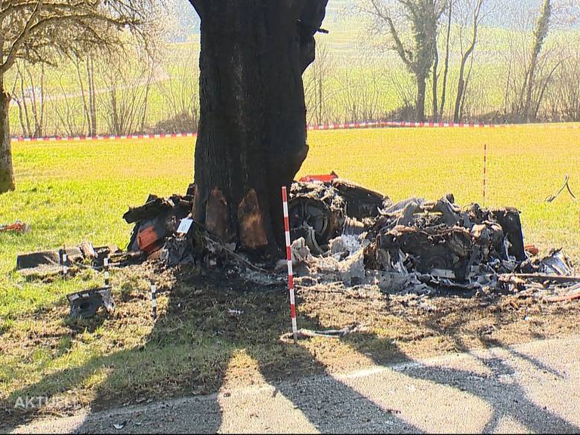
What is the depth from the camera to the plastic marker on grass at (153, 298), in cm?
769.9
